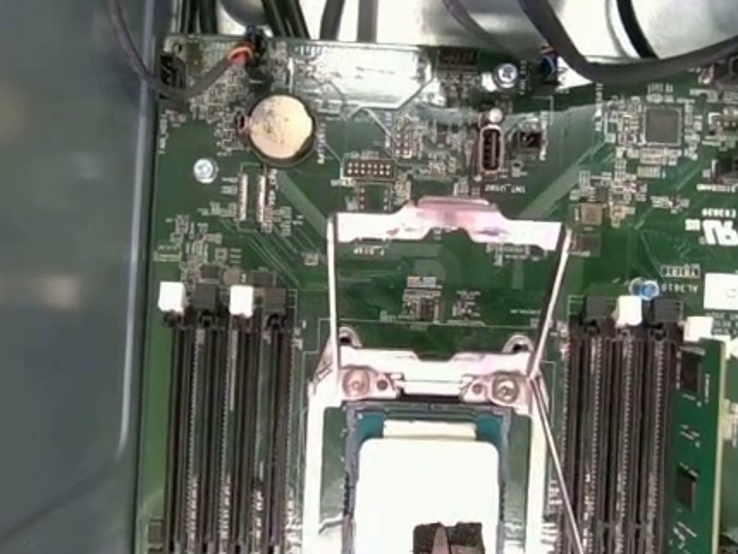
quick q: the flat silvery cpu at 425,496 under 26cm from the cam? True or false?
true

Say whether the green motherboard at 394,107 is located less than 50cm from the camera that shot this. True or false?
true

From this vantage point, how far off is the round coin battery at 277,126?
21.2cm

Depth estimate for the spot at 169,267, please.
21.8cm

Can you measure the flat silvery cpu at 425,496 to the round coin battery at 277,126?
12.2cm

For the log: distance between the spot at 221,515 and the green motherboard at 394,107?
13.9cm

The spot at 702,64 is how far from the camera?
20.7cm

